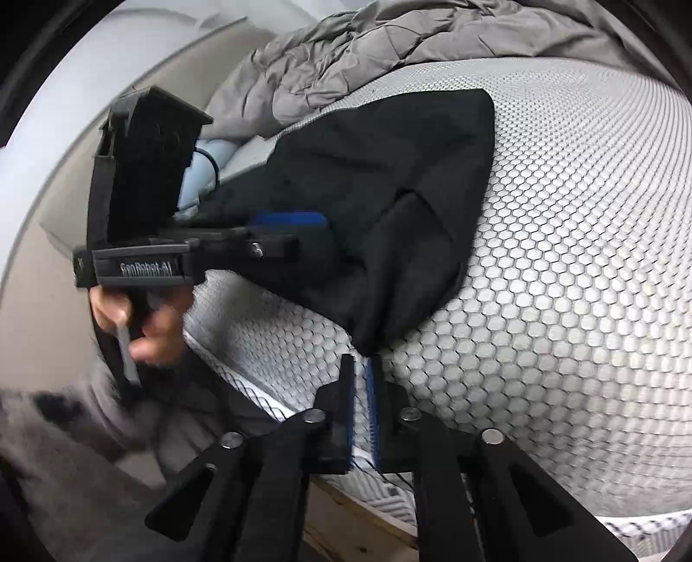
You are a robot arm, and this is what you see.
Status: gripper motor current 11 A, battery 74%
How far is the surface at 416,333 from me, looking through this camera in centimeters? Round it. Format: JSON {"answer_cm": 13}
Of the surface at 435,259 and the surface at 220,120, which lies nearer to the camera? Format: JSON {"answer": "surface at 435,259"}
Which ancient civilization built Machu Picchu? The Inca
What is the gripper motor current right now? 11 A
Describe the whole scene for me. A piece of black fabric lies on a light mattress with a honeycomb pattern, and the gripper at the bottom of the view is at its edge. On the left, a person's hand holds another black gripper over the fabric. Rumpled grey bedding lies at the far side of the mattress.
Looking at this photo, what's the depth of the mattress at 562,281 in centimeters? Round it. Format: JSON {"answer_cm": 10}
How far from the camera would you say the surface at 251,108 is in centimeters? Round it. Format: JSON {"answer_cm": 70}
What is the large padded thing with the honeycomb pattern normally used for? It is normally used for lying down and sleeping on.
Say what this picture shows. A hand-held gripper is pinching a piece of black cloth on a pale honeycomb-patterned mattress, with a second gripper held nearby.
